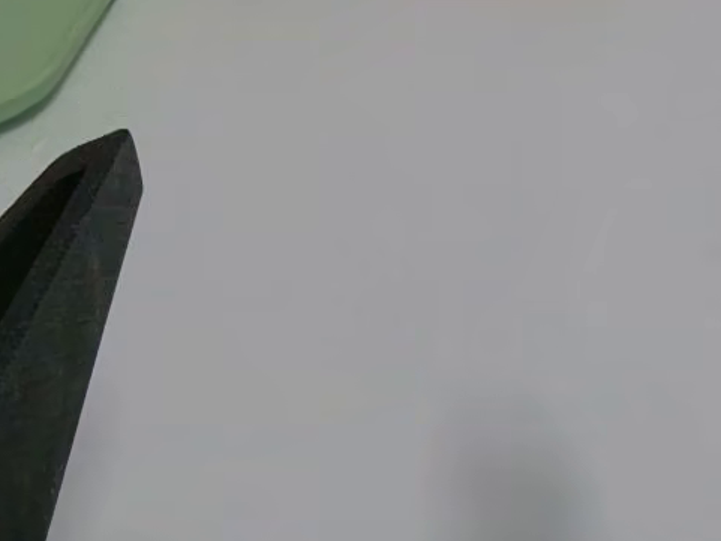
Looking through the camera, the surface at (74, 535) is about 19.5 centimeters away.
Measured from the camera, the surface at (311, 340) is 23.4 centimeters away.
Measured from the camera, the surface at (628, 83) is 32.7 centimeters away.
